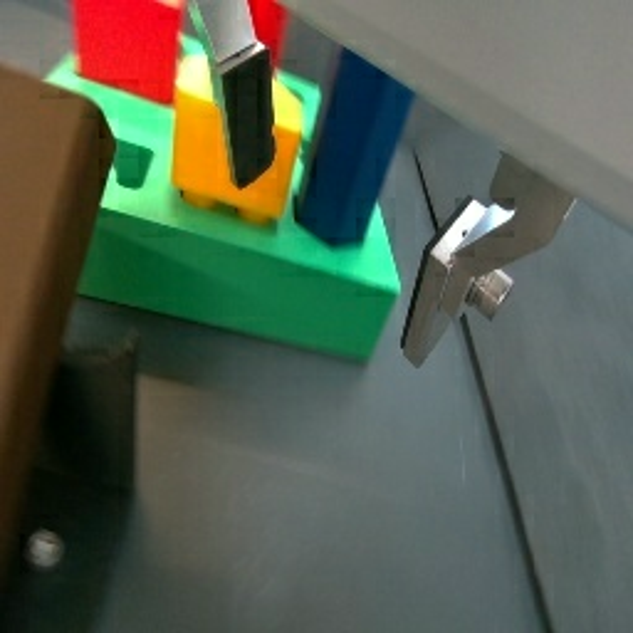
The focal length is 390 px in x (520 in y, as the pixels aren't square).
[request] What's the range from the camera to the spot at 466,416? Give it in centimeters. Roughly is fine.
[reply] 27 centimeters
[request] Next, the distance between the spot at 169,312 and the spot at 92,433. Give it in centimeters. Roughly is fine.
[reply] 9 centimeters
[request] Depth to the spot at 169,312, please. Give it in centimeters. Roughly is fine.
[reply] 23 centimeters
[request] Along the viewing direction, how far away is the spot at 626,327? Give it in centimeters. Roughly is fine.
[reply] 25 centimeters
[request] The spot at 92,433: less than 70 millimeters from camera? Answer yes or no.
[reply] No
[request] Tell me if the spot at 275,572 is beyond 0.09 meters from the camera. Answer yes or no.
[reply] Yes
